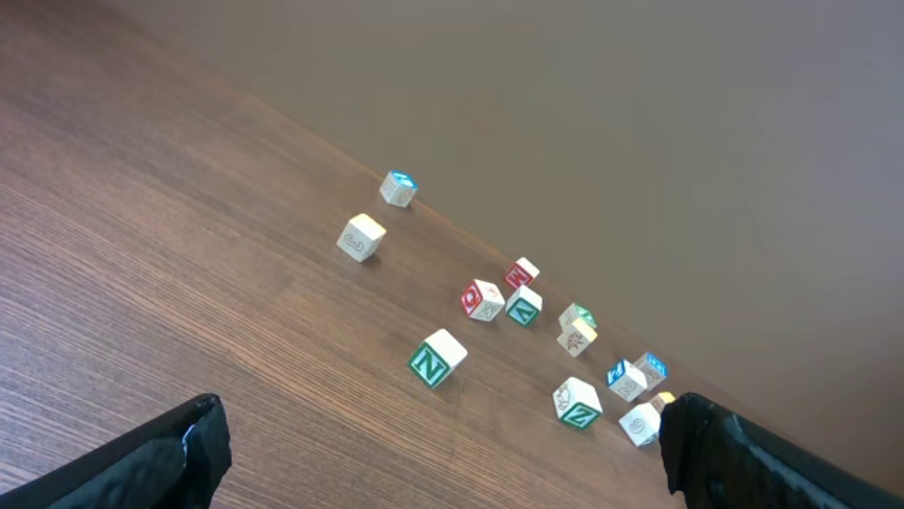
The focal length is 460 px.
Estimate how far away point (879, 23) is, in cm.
48.5
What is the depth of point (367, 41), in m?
0.539
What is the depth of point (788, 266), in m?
0.616
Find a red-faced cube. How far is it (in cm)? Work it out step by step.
Location: (482, 297)
Edge pixels: (469, 316), (493, 286)
Span in pixels = √((493 − 469)² + (316 − 286)²) = 38 px
Actual span ≈ 3.9 cm
Depth = focal length × actual span ÷ span in pixels = 460 × 3.9 ÷ 38 = 47.2 cm
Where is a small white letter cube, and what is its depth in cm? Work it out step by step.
Location: (362, 233)
Edge pixels: (348, 253), (374, 220)
Span in pixels = √((374 − 348)² + (253 − 220)²) = 42 px
Actual span ≈ 4.0 cm
Depth = focal length × actual span ÷ span in pixels = 460 × 4.0 ÷ 42 = 43.8 cm
